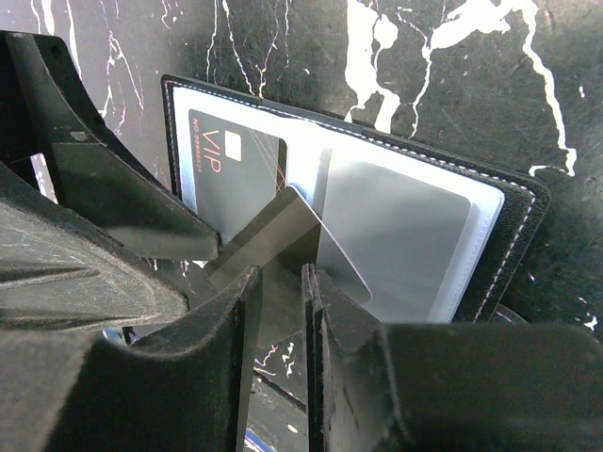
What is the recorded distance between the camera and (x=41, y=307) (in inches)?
5.23

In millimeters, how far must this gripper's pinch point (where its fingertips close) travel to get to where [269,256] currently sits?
19

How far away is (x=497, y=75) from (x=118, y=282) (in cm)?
13.5

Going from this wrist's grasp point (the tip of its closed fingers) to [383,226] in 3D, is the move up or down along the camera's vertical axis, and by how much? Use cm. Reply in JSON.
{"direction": "up", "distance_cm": 1.8}

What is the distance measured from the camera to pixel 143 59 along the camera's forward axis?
183 mm

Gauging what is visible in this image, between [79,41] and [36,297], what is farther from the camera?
[79,41]

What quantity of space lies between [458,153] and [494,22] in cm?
3.4

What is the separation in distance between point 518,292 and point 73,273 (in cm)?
14.6

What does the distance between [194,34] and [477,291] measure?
5.86 inches

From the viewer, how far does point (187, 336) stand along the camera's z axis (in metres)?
0.076

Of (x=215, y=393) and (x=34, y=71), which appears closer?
(x=215, y=393)

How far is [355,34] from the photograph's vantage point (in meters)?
0.115

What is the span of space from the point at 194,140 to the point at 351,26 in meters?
0.084

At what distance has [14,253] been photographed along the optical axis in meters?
0.122

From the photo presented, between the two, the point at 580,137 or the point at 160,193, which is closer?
the point at 580,137

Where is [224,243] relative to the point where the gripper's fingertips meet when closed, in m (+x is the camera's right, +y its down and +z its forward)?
(-0.030, -0.010, 0.032)

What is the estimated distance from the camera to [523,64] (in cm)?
9.2

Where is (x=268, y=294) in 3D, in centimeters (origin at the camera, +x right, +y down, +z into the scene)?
(-1.6, 3.1, 17.9)

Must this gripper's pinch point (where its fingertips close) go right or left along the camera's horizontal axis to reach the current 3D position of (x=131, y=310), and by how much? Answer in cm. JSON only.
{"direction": "left", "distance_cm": 5.5}

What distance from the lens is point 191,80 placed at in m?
0.167

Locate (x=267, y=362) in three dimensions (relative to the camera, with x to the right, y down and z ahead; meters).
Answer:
(-0.020, 0.077, 0.215)

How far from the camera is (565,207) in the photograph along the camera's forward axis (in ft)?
0.319

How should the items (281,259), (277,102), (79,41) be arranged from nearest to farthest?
(277,102) < (281,259) < (79,41)

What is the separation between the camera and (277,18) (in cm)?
12.9

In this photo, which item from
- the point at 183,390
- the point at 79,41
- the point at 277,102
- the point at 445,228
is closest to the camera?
the point at 183,390

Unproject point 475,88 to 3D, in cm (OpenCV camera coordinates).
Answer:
(4.7, -3.9, 10.0)
